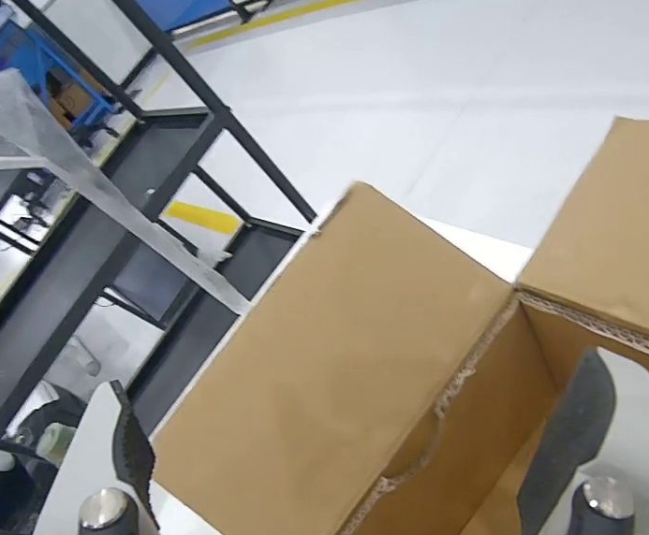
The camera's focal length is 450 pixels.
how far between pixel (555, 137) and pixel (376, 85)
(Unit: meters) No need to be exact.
roughly 1.01 m
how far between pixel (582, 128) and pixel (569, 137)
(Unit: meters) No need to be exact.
roughly 0.05 m
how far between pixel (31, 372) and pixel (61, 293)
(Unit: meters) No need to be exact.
roughly 0.13 m
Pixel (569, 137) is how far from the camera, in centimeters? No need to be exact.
roughly 132 cm
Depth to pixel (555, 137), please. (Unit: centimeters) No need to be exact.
roughly 136 cm
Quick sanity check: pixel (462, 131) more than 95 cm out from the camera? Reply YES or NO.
YES
